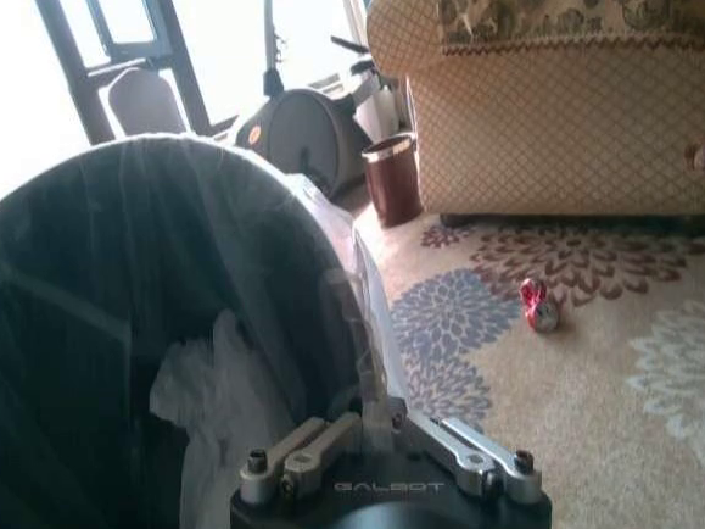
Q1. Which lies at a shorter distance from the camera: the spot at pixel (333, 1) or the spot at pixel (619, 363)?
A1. the spot at pixel (619, 363)

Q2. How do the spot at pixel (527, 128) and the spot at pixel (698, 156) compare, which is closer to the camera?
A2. the spot at pixel (698, 156)

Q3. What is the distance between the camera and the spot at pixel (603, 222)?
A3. about 43.4 inches

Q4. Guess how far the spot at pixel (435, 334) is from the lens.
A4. about 38.2 inches

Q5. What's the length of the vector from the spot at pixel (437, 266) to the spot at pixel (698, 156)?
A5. about 25.7 inches

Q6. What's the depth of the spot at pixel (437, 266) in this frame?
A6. about 49.0 inches

